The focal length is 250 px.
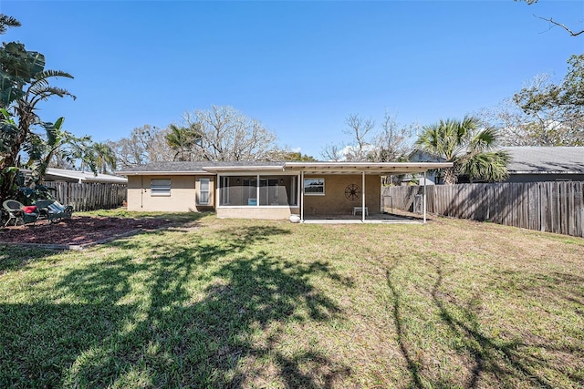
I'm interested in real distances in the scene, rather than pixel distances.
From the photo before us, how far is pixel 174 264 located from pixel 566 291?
6.53 meters

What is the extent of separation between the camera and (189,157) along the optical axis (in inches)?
1188

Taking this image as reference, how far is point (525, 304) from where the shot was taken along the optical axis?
11.4 ft

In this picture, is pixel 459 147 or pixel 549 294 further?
pixel 459 147

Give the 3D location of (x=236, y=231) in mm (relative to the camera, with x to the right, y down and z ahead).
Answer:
(-1811, 1227, 8336)

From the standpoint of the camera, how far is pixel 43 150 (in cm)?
904

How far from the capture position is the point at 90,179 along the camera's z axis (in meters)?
17.0

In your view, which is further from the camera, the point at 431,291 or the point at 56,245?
the point at 56,245

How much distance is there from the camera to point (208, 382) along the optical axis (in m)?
2.09

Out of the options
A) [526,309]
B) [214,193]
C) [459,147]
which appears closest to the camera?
[526,309]

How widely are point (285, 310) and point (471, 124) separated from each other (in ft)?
45.7

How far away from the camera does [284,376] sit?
217 cm

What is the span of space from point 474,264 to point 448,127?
1012 cm

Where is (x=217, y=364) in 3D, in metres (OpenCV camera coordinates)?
(-0.67, 1.54, 2.29)

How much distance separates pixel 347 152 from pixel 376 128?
4252 millimetres

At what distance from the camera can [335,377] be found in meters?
2.19

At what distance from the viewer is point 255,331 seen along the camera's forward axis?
9.16 feet

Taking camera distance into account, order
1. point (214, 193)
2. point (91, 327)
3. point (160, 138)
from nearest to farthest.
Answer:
point (91, 327) → point (214, 193) → point (160, 138)

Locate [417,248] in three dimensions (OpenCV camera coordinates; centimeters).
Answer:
(316, 135, 639)

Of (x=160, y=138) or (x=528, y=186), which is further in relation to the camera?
(x=160, y=138)

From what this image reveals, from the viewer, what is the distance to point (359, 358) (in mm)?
2420

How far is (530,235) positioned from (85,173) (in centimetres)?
2523

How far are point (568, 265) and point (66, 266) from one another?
9.60 meters
